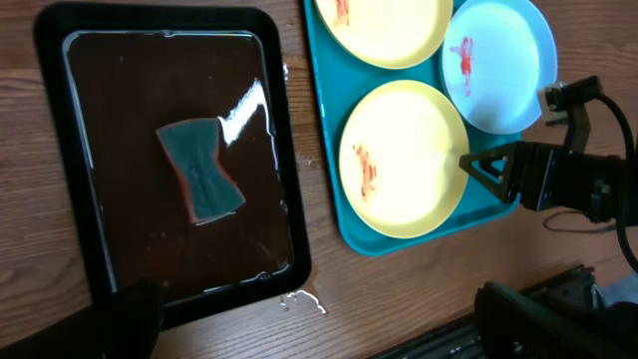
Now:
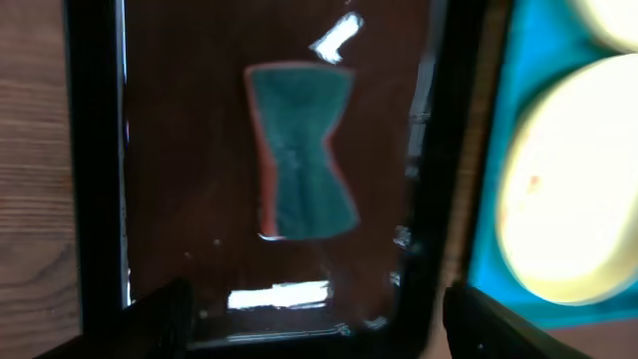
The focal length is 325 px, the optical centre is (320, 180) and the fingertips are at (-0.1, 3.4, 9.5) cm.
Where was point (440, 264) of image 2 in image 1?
[304, 218]
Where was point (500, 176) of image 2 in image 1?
[335, 158]
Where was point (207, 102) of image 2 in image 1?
[139, 154]
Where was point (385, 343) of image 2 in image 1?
[290, 277]
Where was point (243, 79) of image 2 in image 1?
[157, 136]
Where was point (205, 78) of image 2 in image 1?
[135, 141]
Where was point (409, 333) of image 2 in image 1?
[302, 269]
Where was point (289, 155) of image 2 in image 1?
[192, 171]
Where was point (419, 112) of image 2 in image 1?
[269, 130]
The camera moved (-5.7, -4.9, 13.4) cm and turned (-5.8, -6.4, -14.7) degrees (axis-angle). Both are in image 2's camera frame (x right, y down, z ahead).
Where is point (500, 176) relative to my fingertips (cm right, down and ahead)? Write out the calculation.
In image 1: (335, 158)
Lens distortion: small
Corrected for the turn = (335, 158) rotated by (5.8, 6.4, 14.7) degrees = (381, 134)
Disparity in x = 381 - 500 = -119 px
Pixels from centre = 381 - 320 = 61 px
Depth = (focal length · move right - pixels from centre · move ahead) / disparity = (325 · (-5.7) - 61 · 13.4) / (-119) = (-1852.5 - 817.4) / (-119) = -2669.9 / (-119) = 22.4 cm
Right of the camera ≈ 12.6 cm
Down from the camera ≈ -0.3 cm
Offset = (right, down, depth) - fingertips = (12.6, -0.3, 22.4) - (-0.1, 3.4, 9.5) = (12.7, -3.7, 12.9) cm
Between the fingers? no
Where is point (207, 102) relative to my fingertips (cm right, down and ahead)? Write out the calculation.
In image 1: (139, 154)
Lens distortion: small
Corrected for the turn = (139, 154) rotated by (5.8, 6.4, 14.7) degrees = (197, 84)
Disparity in y = 84 - 102 = -18 px
Pixels from centre = 84 - 180 = -96 px
Depth = (focal length · move down - pixels from centre · move ahead) / disparity = (325 · (-4.9) - (-96) · 13.4) / (-18) = (-1592.5 - (-1286.4)) / (-18) = -306.1 / (-18) = 17.0 cm
Right of the camera = (x - centre x) · depth / focal length = (207 - 320) · 17.0 / 325 = -5.9 cm
Down from the camera = (y - centre y) · depth / focal length = (102 - 180) · 17.0 / 325 = -4.1 cm
Offset = (right, down, depth) - fingertips = (-5.9, -4.1, 17.0) - (-0.1, 3.4, 9.5) = (-5.8, -7.5, 7.5) cm
Between the fingers? no
